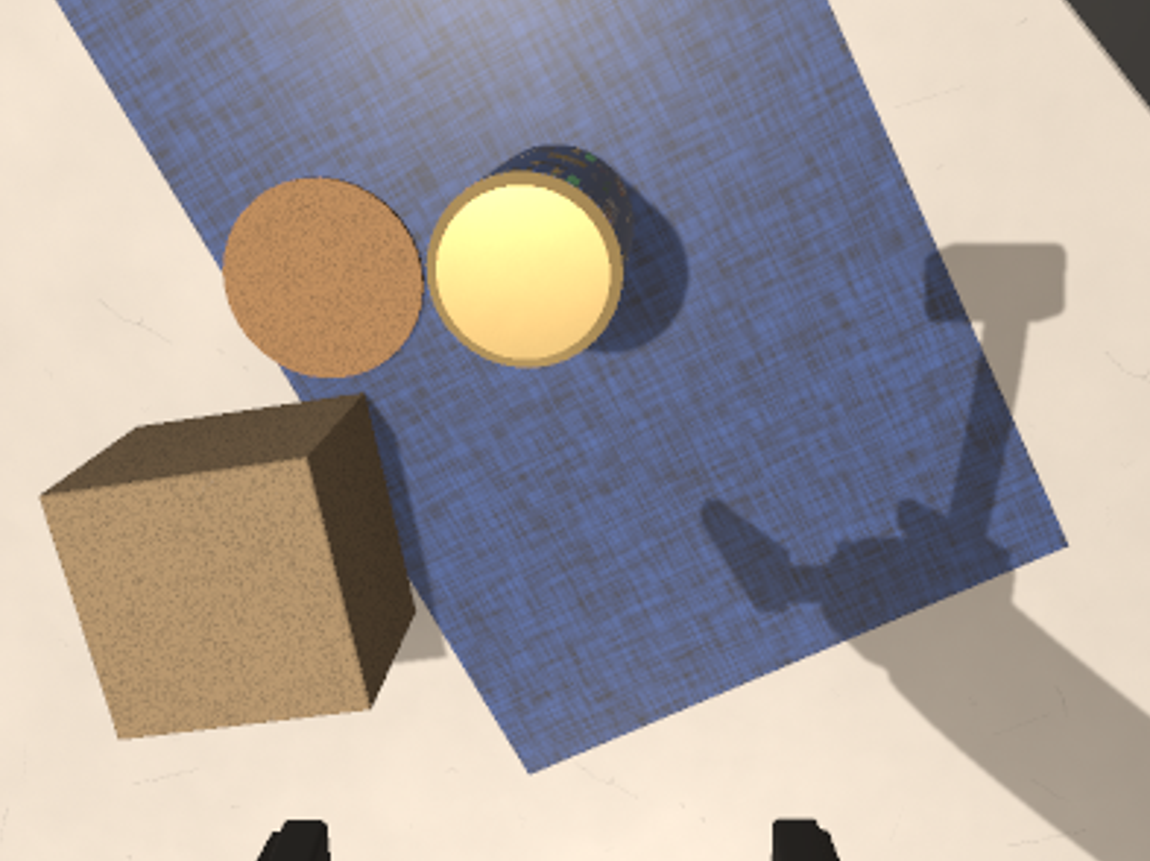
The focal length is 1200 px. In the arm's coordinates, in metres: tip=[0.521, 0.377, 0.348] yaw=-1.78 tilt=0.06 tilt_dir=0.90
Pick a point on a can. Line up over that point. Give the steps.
Can: pixel (534, 256)
Where the gripper would land: (631, 325)
Offset right in the image: about -0.027 m
Offset up in the image: about 0.051 m
Image right, in the arm's axes = (cos(yaw), sin(yaw)) = (cos(-1.78), sin(-1.78)) = (-0.208, -0.978)
Image up, in the arm's axes = (-sin(yaw), cos(yaw)) = (0.978, -0.208)
Move = offset right * image right + offset up * image up = -0.027 * (-0.208, -0.978) + 0.051 * (0.978, -0.208) = (0.055, 0.016) m
Target = tip + move = (0.521, 0.377) + (0.055, 0.016) = (0.576, 0.393) m
Length of the move = sqrt(0.055^2 + 0.016^2) = 0.057 m
Lined up to begin with (within 0.02 m)? 0.057 >= 0.02, so no
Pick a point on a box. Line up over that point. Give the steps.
Box: pixel (235, 566)
Where the gripper would land: (631, 325)
Offset right in the image: about -0.153 m
Offset up in the image: about -0.075 m
Image right, in the arm's axes = (cos(yaw), sin(yaw)) = (cos(-1.78), sin(-1.78)) = (-0.208, -0.978)
Image up, in the arm's axes = (-sin(yaw), cos(yaw)) = (0.978, -0.208)
Move = offset right * image right + offset up * image up = -0.153 * (-0.208, -0.978) + (-0.075) * (0.978, -0.208) = (-0.042, 0.165) m
Target = tip + move = (0.521, 0.377) + (-0.042, 0.165) = (0.479, 0.542) m
Length of the move = sqrt((-0.042)^2 + 0.165^2) = 0.170 m
Lined up to begin with (within 0.02 m)? 0.170 >= 0.02, so no
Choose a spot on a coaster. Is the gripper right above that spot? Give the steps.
Coaster: pixel (323, 276)
Where the gripper would land: (631, 325)
Offset right in the image: about -0.134 m
Offset up in the image: about 0.023 m
Image right, in the arm's axes = (cos(yaw), sin(yaw)) = (cos(-1.78), sin(-1.78)) = (-0.208, -0.978)
Image up, in the arm's axes = (-sin(yaw), cos(yaw)) = (0.978, -0.208)
Move = offset right * image right + offset up * image up = -0.134 * (-0.208, -0.978) + 0.023 * (0.978, -0.208) = (0.050, 0.126) m
Target = tip + move = (0.521, 0.377) + (0.050, 0.126) = (0.571, 0.503) m
Length of the move = sqrt(0.050^2 + 0.126^2) = 0.136 m
Lined up (within 0.02 m)? 0.136 >= 0.02, so no
